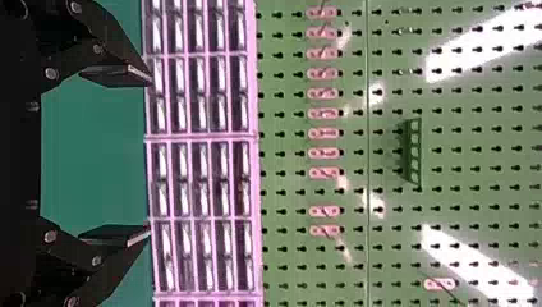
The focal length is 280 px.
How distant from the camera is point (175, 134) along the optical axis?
1.836 feet

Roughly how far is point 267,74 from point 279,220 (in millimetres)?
374

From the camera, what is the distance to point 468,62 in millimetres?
681

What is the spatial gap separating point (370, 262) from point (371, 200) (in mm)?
165

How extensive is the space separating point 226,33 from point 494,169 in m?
0.741

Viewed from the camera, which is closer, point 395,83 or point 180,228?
point 180,228

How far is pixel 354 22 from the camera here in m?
0.685

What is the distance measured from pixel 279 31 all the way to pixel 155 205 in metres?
0.503

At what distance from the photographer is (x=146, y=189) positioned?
1.845 feet

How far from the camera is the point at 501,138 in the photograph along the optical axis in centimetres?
68.9

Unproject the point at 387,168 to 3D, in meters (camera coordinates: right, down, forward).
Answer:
(0.294, 0.031, 0.701)

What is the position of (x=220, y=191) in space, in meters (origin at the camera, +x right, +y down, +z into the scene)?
(-0.105, 0.071, 0.563)

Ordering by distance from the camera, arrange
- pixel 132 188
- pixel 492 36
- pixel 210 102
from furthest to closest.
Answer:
pixel 492 36, pixel 210 102, pixel 132 188

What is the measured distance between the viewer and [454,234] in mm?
705

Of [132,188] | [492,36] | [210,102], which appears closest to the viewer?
[132,188]

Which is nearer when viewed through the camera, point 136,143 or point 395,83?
point 136,143

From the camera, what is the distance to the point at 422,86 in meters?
0.688

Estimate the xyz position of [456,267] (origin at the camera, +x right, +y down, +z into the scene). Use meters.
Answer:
(0.479, 0.290, 0.708)

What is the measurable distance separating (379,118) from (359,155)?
0.345 ft

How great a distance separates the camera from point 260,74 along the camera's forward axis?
71.1 centimetres

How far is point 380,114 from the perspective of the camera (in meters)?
0.720

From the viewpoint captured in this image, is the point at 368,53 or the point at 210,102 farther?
the point at 368,53

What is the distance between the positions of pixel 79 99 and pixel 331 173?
543mm
